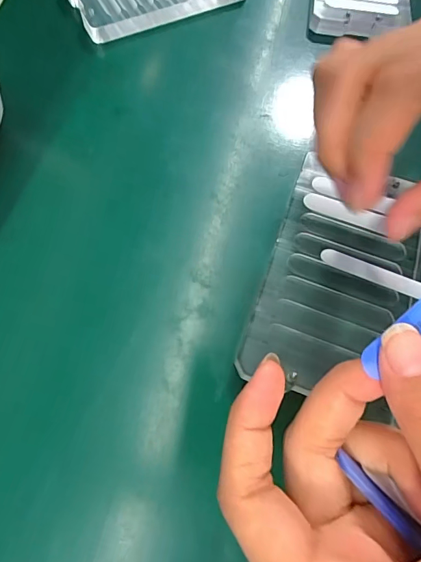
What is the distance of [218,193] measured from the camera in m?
0.217

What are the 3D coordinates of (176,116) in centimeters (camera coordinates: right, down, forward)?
(-2.1, -10.2, 23.6)

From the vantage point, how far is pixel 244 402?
13.2 centimetres

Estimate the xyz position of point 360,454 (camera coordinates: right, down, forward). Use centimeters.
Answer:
(4.8, 5.5, 13.8)

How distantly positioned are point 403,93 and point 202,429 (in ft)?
0.481

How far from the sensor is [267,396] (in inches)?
5.21

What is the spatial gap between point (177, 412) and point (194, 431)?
0.035 ft

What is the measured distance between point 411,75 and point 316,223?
92 millimetres

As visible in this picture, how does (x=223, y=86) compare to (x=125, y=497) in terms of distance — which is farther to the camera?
(x=223, y=86)

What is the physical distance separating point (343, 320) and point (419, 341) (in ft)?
0.208

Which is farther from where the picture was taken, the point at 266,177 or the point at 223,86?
the point at 223,86

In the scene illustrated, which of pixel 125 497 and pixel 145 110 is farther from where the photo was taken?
pixel 145 110

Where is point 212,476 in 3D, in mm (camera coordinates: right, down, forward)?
(1, 75, 171)

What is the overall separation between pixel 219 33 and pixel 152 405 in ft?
0.795

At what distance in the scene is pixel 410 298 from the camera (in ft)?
0.604

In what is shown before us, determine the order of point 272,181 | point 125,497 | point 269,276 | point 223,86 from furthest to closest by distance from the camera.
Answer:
point 223,86
point 272,181
point 269,276
point 125,497

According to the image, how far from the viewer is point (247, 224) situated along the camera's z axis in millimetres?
209

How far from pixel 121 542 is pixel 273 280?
0.117m

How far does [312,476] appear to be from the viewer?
133 mm

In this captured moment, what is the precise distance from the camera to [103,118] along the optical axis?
0.233 m

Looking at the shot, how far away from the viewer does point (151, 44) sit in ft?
0.839

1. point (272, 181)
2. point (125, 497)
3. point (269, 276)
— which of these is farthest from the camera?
point (272, 181)

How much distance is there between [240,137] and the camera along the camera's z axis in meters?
0.231
